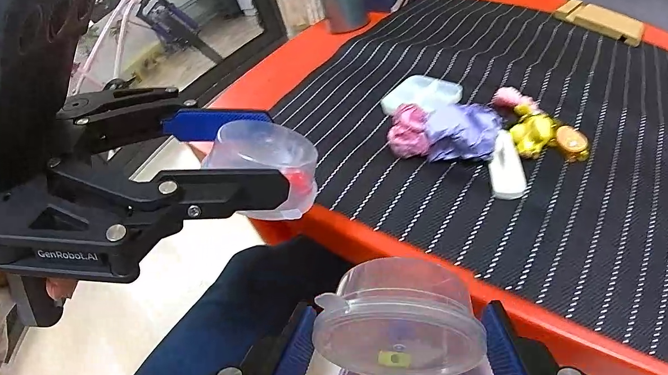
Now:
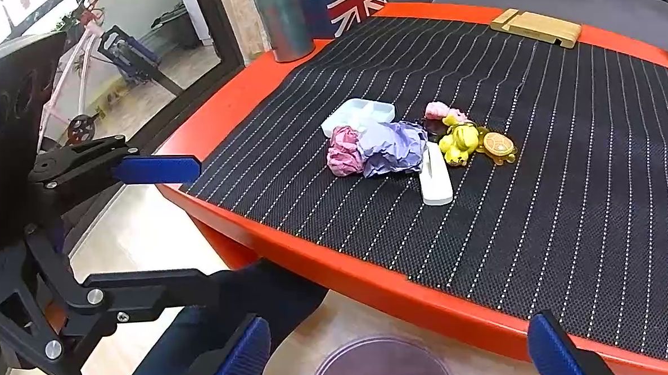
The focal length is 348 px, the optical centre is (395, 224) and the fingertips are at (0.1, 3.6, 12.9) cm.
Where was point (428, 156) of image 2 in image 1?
[501, 145]
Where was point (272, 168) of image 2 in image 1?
[326, 142]
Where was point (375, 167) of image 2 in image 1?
[443, 151]
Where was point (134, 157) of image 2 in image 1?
[182, 110]
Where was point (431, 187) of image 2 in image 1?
[503, 179]
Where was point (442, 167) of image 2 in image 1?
[515, 158]
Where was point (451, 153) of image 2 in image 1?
[524, 144]
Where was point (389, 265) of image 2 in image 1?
[456, 260]
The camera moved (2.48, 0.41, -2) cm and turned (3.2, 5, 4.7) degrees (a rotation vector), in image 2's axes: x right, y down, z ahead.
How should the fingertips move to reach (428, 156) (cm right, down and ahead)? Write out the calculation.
Same point in image 1: (501, 145)
Lens distortion: too large to triangulate
Depth by eye ≈ 27.1 cm
Right of the camera = (x − centre x) × depth ÷ focal length = (428 − 395) × 27.1 ÷ 348 = 2.6 cm
Down from the camera = (y − centre y) × depth ÷ focal length = (156 − 224) × 27.1 ÷ 348 = -5.3 cm
Offset = (right, down, depth) − fingertips = (2.6, -5.3, 27.1) − (0.1, 3.6, 12.9) = (2.5, -8.9, 14.2) cm
Between the fingers? no
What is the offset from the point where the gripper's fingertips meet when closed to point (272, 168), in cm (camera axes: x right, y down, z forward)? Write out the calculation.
Same point in image 1: (326, 142)
Lens distortion: too large to triangulate
Depth by eye ≈ 31.3 cm
Right of the camera ≈ -11.7 cm
Down from the camera ≈ -5.3 cm
Offset = (right, down, depth) − fingertips = (-11.7, -5.3, 31.3) − (0.1, 3.6, 12.9) = (-11.8, -8.9, 18.4) cm
Between the fingers? no
